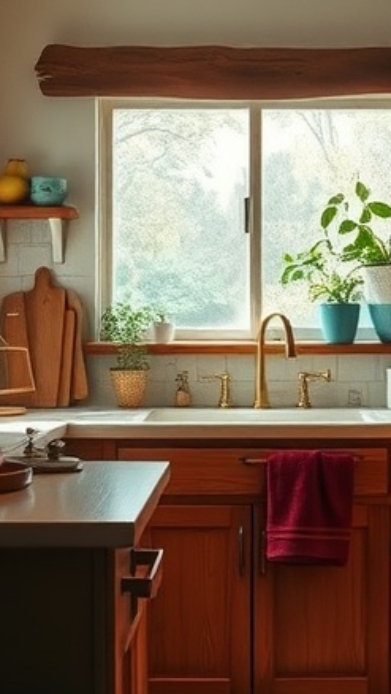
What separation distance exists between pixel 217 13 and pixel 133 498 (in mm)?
3022

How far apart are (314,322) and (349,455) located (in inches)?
35.9

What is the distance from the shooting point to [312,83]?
550cm

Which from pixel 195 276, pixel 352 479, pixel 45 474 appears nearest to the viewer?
pixel 45 474

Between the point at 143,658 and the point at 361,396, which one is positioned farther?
the point at 361,396

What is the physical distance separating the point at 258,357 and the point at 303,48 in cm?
109

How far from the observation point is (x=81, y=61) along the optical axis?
551 centimetres

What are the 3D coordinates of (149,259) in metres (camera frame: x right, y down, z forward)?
(-0.16, -0.31, 5.61)

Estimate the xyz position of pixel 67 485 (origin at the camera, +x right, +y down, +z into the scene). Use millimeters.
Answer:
(-247, 268, 3109)

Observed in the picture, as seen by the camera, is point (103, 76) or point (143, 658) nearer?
point (143, 658)

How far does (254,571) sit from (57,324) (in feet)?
3.93

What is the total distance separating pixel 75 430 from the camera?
15.8ft

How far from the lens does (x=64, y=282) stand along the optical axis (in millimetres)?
5575

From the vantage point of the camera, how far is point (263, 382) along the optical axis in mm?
5433

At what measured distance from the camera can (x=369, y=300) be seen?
5.47 meters

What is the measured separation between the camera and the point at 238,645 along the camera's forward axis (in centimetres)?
483

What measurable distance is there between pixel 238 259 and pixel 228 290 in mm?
116

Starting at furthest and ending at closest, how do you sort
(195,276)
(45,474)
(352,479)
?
(195,276) > (352,479) > (45,474)

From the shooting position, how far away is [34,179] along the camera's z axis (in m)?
5.44

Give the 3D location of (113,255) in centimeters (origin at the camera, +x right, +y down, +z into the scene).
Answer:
(-29, -32, 561)

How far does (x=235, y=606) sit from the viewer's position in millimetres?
4819

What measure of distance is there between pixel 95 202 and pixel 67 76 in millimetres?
438

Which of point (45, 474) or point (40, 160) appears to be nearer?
point (45, 474)
